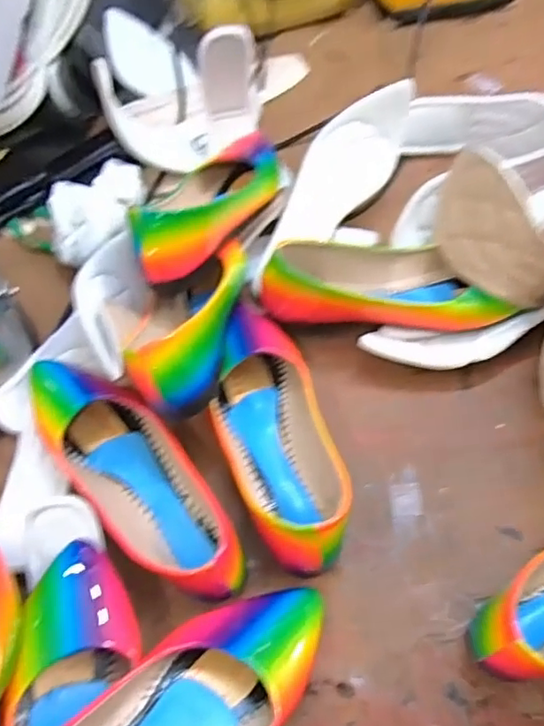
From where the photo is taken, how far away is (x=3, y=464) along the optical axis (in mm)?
483

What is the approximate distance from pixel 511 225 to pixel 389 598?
29.5 centimetres

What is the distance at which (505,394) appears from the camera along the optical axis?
0.475 meters

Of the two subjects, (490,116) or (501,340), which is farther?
(490,116)

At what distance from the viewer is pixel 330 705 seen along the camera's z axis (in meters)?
0.362

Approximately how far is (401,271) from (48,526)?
1.202 ft

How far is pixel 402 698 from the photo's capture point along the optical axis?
36.0 centimetres

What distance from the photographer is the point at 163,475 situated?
0.461m

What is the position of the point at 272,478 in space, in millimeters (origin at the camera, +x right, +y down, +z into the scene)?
(0, 97, 449)

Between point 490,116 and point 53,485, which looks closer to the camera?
point 53,485

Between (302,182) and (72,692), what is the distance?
1.562 feet

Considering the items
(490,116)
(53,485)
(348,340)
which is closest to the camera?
(53,485)

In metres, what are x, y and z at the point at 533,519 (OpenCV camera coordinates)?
(0.197, 0.122, 0.421)

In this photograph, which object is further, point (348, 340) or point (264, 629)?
point (348, 340)

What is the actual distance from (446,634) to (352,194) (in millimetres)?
410

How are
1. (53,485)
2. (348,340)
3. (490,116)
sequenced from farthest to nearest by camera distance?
(490,116)
(348,340)
(53,485)

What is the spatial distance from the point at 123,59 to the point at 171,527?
587mm

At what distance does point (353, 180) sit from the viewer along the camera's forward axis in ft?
1.939

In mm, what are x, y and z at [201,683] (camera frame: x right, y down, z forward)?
(-47, 215, 357)

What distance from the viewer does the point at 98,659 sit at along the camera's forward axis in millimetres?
376

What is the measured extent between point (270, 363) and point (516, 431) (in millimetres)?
214

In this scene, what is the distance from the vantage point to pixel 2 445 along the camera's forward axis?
49.2 cm

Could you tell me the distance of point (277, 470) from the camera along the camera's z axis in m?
0.453
